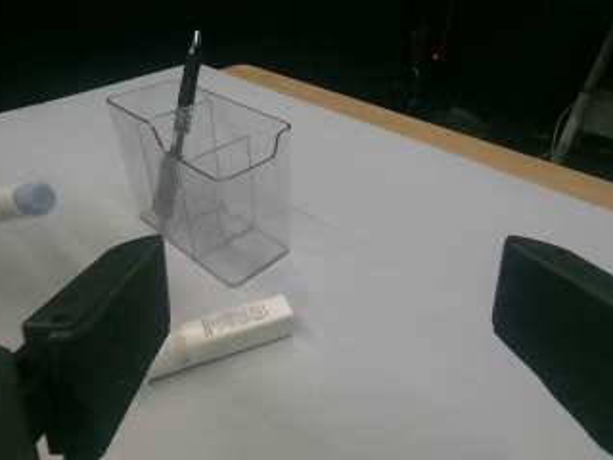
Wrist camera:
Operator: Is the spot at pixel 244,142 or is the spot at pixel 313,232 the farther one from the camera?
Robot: I'd go with the spot at pixel 313,232.
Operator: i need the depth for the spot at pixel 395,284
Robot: I'd say 11.6 inches.
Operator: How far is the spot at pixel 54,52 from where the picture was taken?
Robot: I'd estimate 32.9 inches.
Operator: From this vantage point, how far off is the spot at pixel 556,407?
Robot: It's 8.9 inches away.
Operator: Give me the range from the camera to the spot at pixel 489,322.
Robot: It's roughly 10.6 inches from the lens.
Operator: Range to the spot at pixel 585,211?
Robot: It's 14.6 inches away.
